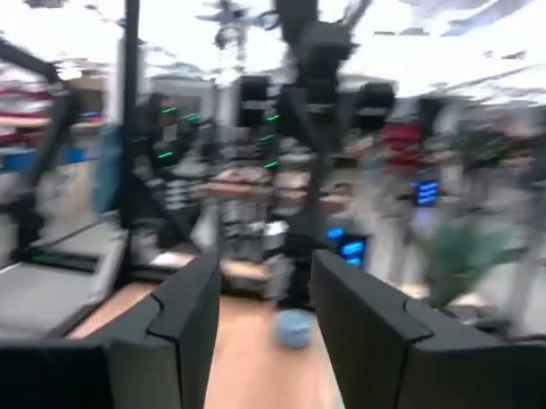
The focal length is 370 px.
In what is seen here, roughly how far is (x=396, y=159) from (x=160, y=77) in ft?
11.392

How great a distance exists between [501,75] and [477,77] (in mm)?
260

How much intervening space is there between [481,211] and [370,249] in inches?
138.06

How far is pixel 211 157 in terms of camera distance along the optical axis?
2238mm

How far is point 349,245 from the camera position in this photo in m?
2.710

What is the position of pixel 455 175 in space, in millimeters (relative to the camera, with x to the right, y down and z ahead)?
(2526, -408, 5407)

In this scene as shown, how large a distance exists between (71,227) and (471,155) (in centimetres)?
506.1

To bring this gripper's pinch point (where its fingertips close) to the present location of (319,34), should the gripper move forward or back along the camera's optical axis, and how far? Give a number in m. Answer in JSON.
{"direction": "forward", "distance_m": 0.313}

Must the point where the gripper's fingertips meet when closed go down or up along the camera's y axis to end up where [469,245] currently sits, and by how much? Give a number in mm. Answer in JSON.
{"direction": "down", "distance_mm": 42}

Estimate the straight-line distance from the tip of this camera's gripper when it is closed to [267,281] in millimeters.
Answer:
680

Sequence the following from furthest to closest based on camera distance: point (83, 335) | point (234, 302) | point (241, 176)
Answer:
point (241, 176)
point (234, 302)
point (83, 335)

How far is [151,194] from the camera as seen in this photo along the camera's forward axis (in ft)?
2.334

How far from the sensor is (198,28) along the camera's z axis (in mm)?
4045

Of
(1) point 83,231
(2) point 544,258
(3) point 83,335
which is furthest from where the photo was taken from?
(2) point 544,258

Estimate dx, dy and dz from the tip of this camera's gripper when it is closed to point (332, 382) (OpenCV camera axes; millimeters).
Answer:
(80, 224, 400)

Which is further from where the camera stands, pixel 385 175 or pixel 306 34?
pixel 385 175

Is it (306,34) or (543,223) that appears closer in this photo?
(306,34)

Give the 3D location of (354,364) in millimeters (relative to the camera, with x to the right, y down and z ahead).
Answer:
(17, 34, 80)

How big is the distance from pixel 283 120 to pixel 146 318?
0.387 m

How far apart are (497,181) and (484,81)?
135.4 centimetres

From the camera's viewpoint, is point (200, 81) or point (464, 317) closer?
point (464, 317)

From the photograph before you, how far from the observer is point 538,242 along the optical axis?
14.920ft

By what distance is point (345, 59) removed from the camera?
431mm

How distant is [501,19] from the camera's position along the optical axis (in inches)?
183.63

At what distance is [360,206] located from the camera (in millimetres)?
5325

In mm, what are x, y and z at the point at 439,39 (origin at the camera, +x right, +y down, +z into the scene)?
(2072, -2079, 4813)

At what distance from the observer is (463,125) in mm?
5188
